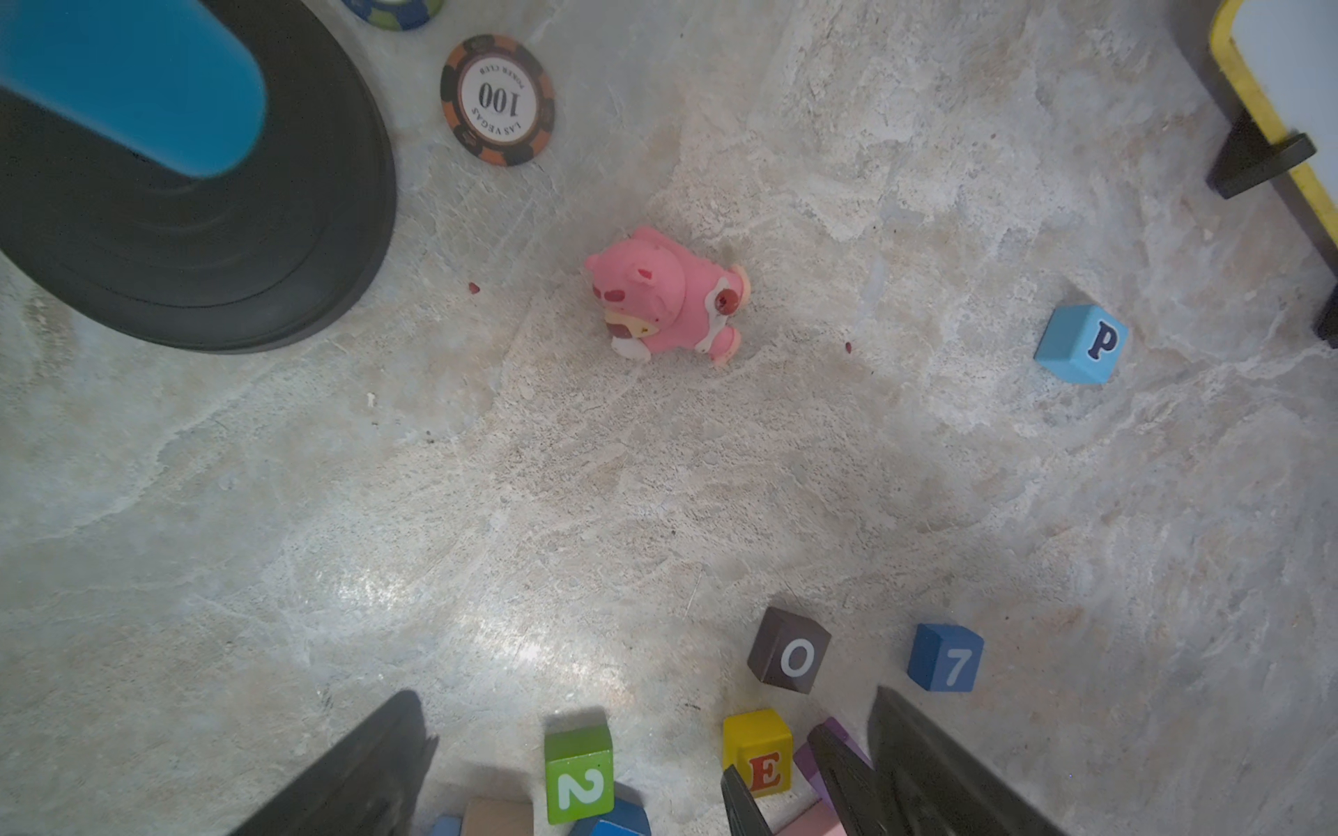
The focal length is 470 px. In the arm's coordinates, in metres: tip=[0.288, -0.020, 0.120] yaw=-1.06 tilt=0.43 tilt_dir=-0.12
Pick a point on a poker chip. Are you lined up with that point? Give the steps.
Poker chip: pixel (497, 100)
Going straight down, the gripper lands at: (583, 532)
Offset right in the image ≈ -0.029 m
Offset up in the image ≈ 0.154 m
Image right, in the arm's axes = (cos(yaw), sin(yaw)) = (cos(-1.06), sin(-1.06)) = (0.489, -0.872)
Image up, in the arm's axes = (-sin(yaw), cos(yaw)) = (0.872, 0.489)
Move = offset right × image right + offset up × image up = -0.029 × (0.489, -0.872) + 0.154 × (0.872, 0.489) = (0.120, 0.101) m
Target = tip + move = (0.288, -0.020) + (0.120, 0.101) = (0.408, 0.081) m
Length of the move = √(0.120² + 0.101²) = 0.157 m
Lined up (within 0.02 m)? 0.157 ≥ 0.02, so no
